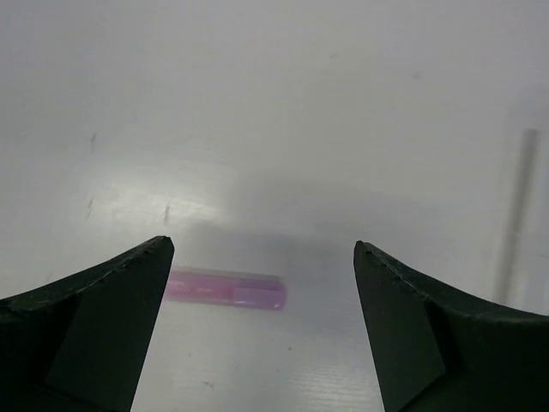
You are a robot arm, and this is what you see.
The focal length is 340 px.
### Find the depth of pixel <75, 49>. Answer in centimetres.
Roughly 28.2 centimetres.

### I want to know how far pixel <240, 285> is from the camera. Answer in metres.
It's 0.284 metres away.

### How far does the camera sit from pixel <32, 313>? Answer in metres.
The camera is 0.066 metres from pixel <32, 313>.

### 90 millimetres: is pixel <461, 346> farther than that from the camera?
no

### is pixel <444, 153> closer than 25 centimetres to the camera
no

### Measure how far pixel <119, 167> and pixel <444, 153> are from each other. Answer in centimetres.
About 29.5 centimetres, straight-line.

